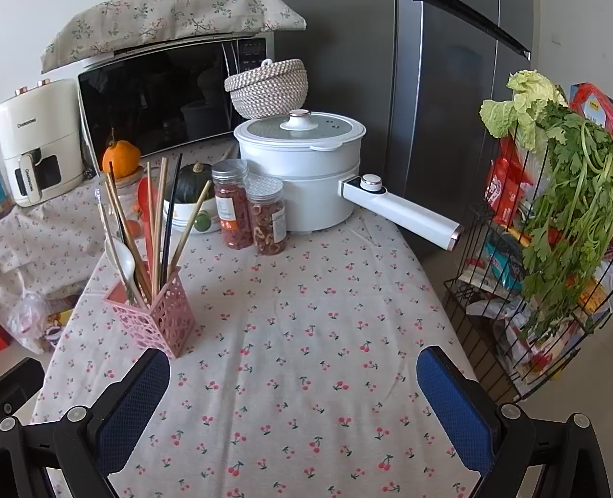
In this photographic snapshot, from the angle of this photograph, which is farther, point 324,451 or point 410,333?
point 410,333

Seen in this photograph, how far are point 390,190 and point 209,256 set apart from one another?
1.512ft

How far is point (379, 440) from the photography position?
0.829 feet

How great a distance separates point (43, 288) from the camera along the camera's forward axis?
0.527 metres

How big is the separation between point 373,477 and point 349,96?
78.0cm

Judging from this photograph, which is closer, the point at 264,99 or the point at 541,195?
the point at 541,195

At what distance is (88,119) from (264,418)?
648 mm

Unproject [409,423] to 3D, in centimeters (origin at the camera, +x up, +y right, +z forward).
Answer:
(-18.6, 11.4, 26.5)

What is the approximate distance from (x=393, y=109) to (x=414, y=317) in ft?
1.517

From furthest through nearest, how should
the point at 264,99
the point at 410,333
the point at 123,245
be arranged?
the point at 264,99 → the point at 410,333 → the point at 123,245

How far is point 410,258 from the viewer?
1.613 ft

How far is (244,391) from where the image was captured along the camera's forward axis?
0.304 meters

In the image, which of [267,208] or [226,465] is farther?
[267,208]

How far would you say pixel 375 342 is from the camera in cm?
35.8

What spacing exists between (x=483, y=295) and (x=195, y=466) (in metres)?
0.541

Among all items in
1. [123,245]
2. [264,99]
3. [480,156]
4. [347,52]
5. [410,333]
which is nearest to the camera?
[123,245]

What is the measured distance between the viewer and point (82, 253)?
1.979 feet

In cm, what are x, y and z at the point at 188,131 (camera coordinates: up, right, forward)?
(28.3, -27.6, 62.4)

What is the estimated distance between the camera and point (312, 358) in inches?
13.46

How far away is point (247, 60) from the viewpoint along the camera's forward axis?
1.931 ft

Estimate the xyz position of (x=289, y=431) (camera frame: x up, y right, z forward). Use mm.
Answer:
(-190, -16, 266)

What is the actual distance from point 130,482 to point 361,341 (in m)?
0.329

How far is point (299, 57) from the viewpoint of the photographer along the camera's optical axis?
77.9 cm
